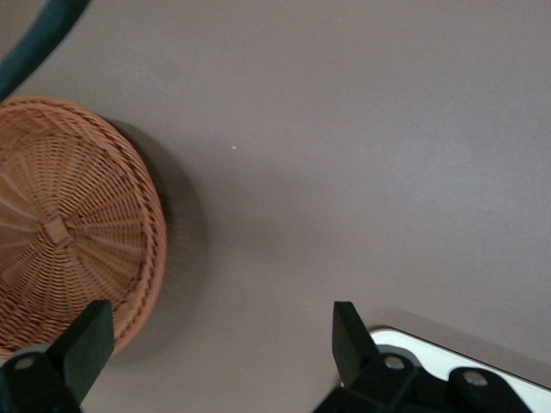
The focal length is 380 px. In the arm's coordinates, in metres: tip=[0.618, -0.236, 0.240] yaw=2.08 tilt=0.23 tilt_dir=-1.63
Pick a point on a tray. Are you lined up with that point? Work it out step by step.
Tray: pixel (436, 359)
Going straight down, the gripper lands at: (284, 224)
Offset right in the picture ≈ 0.150 m
Offset up in the picture ≈ -0.132 m
Picture right, in the arm's axes = (cos(yaw), sin(yaw)) = (cos(2.08), sin(2.08)) = (-0.487, 0.873)
Picture up, in the arm's axes = (-sin(yaw), cos(yaw)) = (-0.873, -0.487)
Move = offset right × picture right + offset up × picture up = 0.150 × (-0.487, 0.873) + (-0.132) × (-0.873, -0.487) = (0.042, 0.195) m
New position = tip + move = (0.618, -0.236) + (0.042, 0.195) = (0.660, -0.041) m
Distance to move = √(0.042² + 0.195²) = 0.199 m
Lined up (within 0.02 m)? 0.199 ≥ 0.02, so no
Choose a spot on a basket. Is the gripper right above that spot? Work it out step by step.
Basket: pixel (48, 229)
Going straight down, the gripper lands at: (284, 224)
Offset right in the picture ≈ -0.273 m
Offset up in the picture ≈ -0.007 m
Picture right, in the arm's axes = (cos(yaw), sin(yaw)) = (cos(2.08), sin(2.08)) = (-0.487, 0.873)
Picture up, in the arm's axes = (-sin(yaw), cos(yaw)) = (-0.873, -0.487)
Move = offset right × picture right + offset up × picture up = -0.273 × (-0.487, 0.873) + (-0.007) × (-0.873, -0.487) = (0.139, -0.235) m
New position = tip + move = (0.618, -0.236) + (0.139, -0.235) = (0.757, -0.471) m
Distance to move = √(0.139² + (-0.235)²) = 0.273 m
Lined up (within 0.02 m)? 0.273 ≥ 0.02, so no
